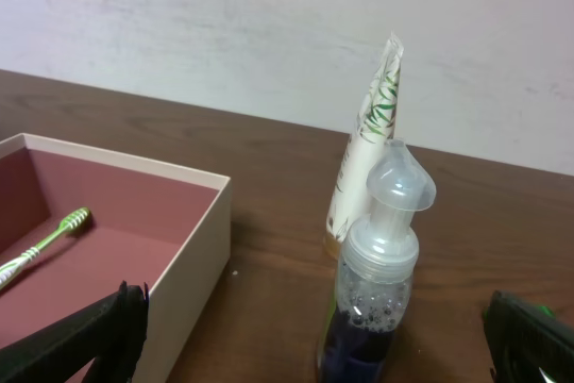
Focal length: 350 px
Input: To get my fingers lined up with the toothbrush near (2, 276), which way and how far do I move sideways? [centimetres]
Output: 23.6 to the left
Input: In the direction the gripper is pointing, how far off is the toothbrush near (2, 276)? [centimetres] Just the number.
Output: 13.4
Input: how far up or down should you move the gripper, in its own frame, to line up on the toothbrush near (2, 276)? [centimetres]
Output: 9.4 down
